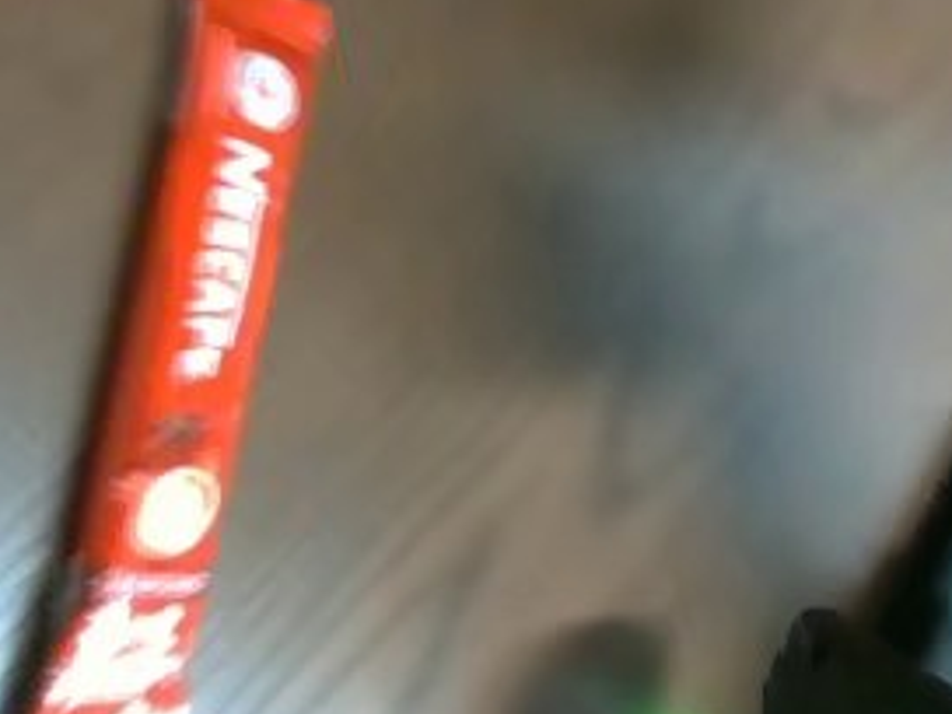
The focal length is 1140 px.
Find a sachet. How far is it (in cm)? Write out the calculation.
Position in the image: (176, 369)
Edge pixels: (116, 364), (250, 393)
Span in the image = sqrt((250 - 116)**2 + (393 - 364)**2) = 137 px
Physical span ~ 2.7 cm
Distance from the camera = focal length * physical span / span in the image = 1140 * 2.7 / 137 = 22.5 cm
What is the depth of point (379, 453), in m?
0.271
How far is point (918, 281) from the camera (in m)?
0.458
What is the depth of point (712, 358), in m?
0.363
